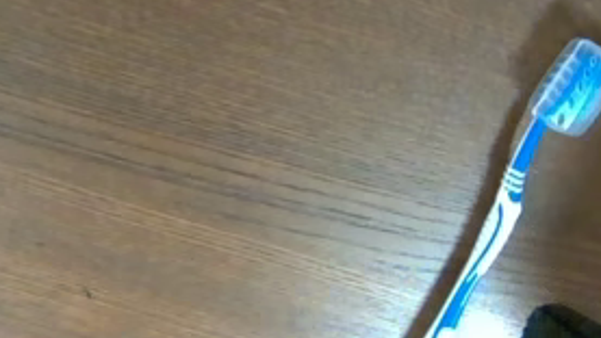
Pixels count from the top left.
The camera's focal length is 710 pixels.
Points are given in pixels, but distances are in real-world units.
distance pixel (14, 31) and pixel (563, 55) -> 222 mm
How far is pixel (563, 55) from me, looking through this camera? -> 297 mm
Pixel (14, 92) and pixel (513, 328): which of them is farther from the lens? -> Pixel (513, 328)
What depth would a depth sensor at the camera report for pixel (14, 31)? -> 270 mm
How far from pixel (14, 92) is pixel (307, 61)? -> 123 mm
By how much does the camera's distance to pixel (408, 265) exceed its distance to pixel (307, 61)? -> 46 mm
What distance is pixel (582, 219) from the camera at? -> 337 mm
